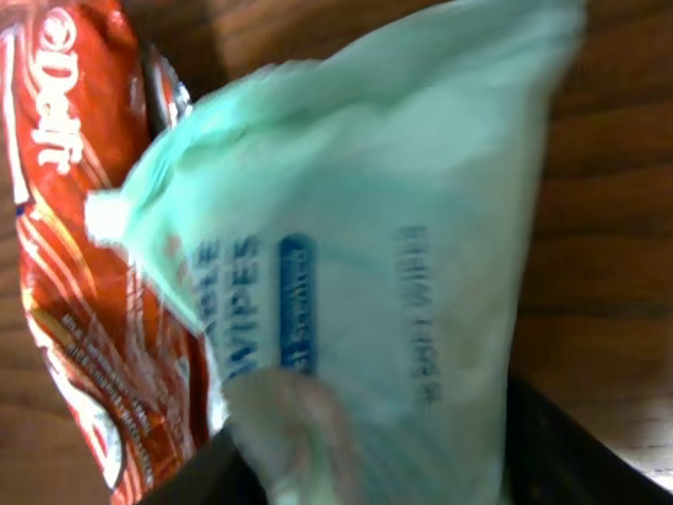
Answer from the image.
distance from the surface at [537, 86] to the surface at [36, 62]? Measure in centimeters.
7.8 centimeters.
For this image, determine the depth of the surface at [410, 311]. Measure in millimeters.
66 millimeters.
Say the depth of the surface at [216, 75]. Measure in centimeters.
10.6 centimeters.
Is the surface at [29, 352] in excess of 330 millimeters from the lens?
Nope.
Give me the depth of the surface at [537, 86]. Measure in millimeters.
72 millimeters.
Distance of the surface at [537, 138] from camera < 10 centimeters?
Yep.
